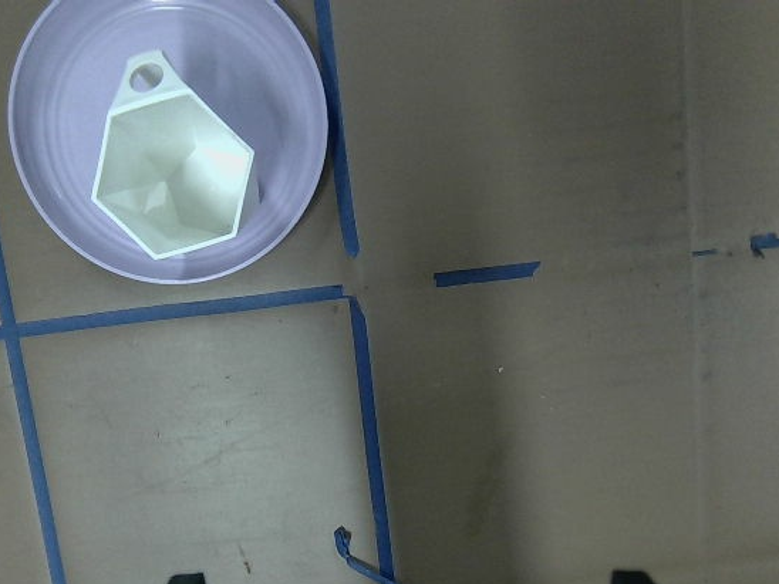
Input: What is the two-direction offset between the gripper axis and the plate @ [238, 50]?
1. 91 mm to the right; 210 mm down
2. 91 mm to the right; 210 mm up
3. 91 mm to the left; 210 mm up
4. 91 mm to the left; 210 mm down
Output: 3
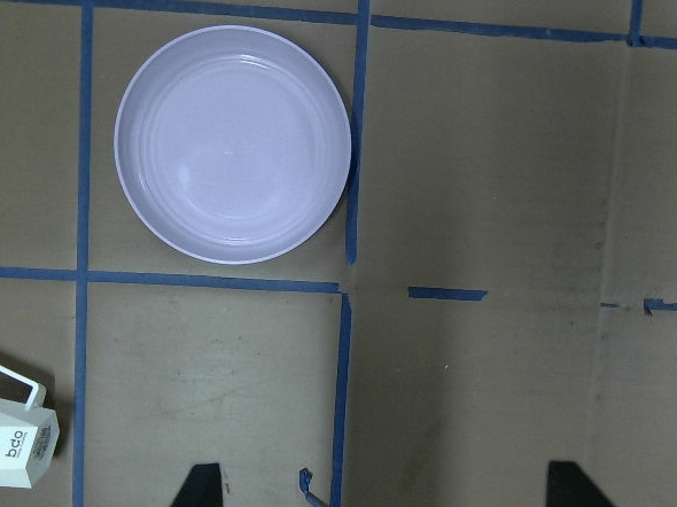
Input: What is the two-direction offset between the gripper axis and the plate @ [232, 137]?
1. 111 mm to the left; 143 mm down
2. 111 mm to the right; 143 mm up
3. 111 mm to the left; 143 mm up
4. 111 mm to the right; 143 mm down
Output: 3
